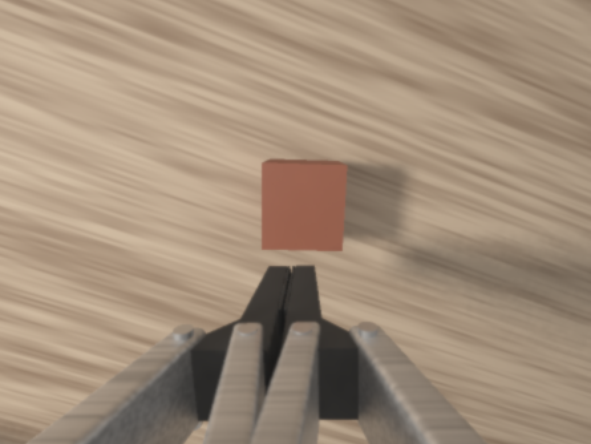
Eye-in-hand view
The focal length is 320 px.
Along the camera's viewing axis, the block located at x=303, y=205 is 15 cm out.
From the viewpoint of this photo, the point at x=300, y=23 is 16 cm away.
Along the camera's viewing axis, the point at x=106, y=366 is 21 cm out.
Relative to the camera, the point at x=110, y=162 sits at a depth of 18 cm.
